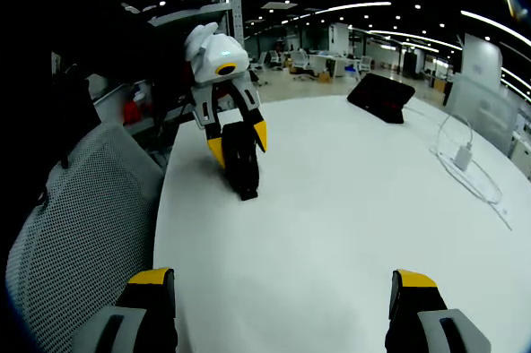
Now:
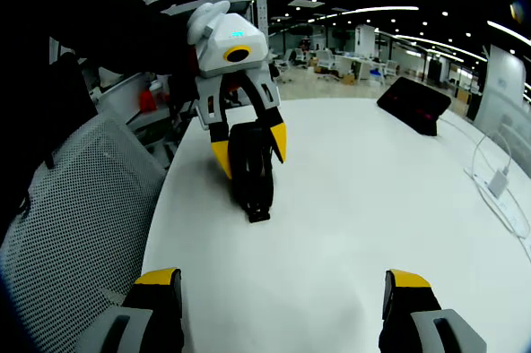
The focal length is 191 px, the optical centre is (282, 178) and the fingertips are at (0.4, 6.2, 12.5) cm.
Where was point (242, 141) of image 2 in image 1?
[232, 136]
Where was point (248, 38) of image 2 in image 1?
[234, 57]
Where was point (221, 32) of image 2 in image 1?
[212, 52]
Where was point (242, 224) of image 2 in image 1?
[235, 204]
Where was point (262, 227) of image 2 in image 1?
[252, 204]
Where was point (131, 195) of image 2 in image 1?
[133, 194]
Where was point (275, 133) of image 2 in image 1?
[258, 130]
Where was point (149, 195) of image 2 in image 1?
[149, 193]
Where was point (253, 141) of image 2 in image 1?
[240, 135]
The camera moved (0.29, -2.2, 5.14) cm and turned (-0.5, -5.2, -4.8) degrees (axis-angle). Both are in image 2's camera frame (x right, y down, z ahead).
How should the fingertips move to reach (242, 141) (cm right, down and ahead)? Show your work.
In image 1: (232, 136)
Lens distortion: too large to triangulate
Depth ≈ 20.1 cm
Right of the camera = (x - centre x) · depth / focal length = (242 - 282) · 20.1 / 191 = -4.2 cm
Down from the camera = (y - centre y) · depth / focal length = (141 - 178) · 20.1 / 191 = -3.9 cm
From the fingertips = (right, down, depth) - fingertips = (-4.2, -3.9, 20.1) - (0.4, 6.2, 12.5) = (-4.6, -10.1, 7.6) cm
Would closing now pinch that exact spot? no
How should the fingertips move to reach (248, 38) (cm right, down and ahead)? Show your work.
In image 1: (234, 57)
Lens distortion: large, but it mostly cancels out here
Without the rotation = (234, 57) rotated by (0.5, 5.2, 4.8) degrees = (262, 54)
Disparity in y = 54 - 38 = 16 px
Pixels from centre = 54 - 178 = -124 px
Depth = (focal length · move down - pixels from centre · move ahead) / disparity = (191 · (-2.2) - (-124) · 5.14) / 16 = (-420.2 - (-637.36)) / 16 = 217.16 / 16 = 13.6 cm
Right of the camera ≈ -3.1 cm
Down from the camera ≈ -12.6 cm
From the fingertips = (right, down, depth) - fingertips = (-3.1, -12.6, 13.6) - (0.4, 6.2, 12.5) = (-3.5, -18.8, 1.1) cm
Would closing now pinch that exact spot? no
